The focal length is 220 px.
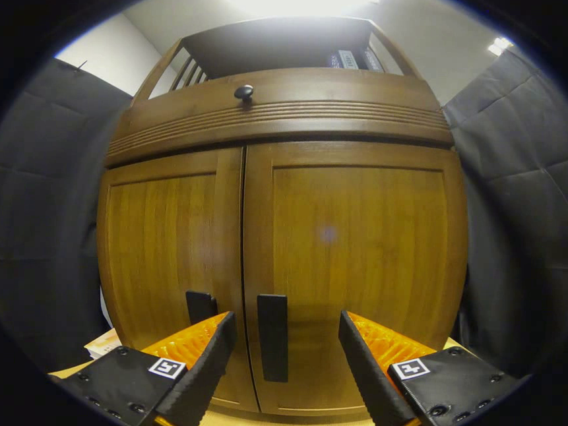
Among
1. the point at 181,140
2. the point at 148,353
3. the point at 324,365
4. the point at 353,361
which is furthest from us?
the point at 181,140

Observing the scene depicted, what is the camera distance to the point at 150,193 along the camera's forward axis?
9.93 inches

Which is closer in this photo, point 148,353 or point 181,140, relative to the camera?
point 148,353

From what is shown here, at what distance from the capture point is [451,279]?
7.39 inches

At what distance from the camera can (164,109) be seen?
0.891ft

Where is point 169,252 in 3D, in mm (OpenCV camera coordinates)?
(-149, 56, 241)

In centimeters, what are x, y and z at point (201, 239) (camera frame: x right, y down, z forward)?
(-9.9, 3.4, 23.7)

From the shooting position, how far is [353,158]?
0.724ft

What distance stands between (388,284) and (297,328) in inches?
4.72

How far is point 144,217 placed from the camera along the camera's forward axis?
0.820 feet

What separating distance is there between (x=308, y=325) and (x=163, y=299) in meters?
0.199

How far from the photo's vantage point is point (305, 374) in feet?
0.667

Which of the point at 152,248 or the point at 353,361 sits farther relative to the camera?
the point at 152,248

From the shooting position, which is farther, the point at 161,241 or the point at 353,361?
the point at 161,241

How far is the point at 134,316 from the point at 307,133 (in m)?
0.405

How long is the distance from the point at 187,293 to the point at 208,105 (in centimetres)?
29.2

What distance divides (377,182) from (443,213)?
0.096m

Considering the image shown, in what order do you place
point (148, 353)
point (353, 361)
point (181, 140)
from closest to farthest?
point (148, 353)
point (353, 361)
point (181, 140)

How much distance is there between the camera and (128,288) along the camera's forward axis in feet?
0.805

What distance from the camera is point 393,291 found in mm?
200

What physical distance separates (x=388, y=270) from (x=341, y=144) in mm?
170

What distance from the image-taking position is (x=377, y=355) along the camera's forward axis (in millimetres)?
75

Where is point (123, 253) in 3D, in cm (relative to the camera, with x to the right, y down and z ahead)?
(-24.7, 6.6, 25.0)
